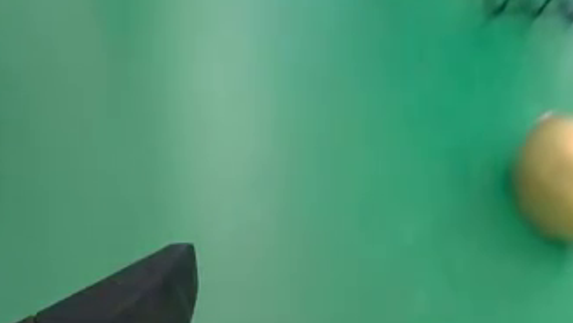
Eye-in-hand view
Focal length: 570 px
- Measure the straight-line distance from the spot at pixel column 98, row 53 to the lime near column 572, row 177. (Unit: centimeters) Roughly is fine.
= 23
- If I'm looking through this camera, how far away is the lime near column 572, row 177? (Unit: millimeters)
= 227
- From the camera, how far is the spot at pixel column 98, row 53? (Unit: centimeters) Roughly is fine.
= 29
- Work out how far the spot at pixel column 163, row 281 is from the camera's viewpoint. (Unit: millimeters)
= 94
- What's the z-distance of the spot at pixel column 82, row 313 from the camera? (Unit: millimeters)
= 79
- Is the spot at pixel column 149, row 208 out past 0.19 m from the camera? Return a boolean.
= true
